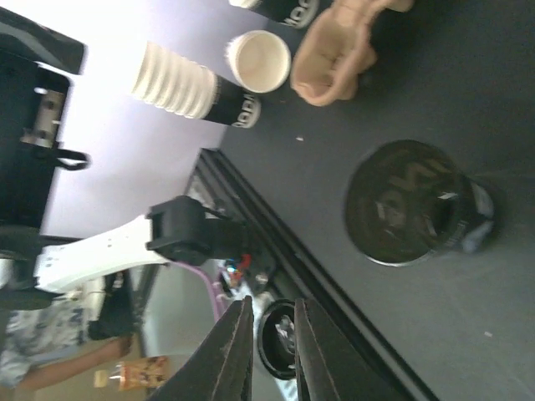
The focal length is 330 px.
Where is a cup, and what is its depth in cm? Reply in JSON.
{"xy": [259, 58], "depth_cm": 51.5}
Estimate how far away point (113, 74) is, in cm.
61.6
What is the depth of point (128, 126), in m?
0.69
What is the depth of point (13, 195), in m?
0.20
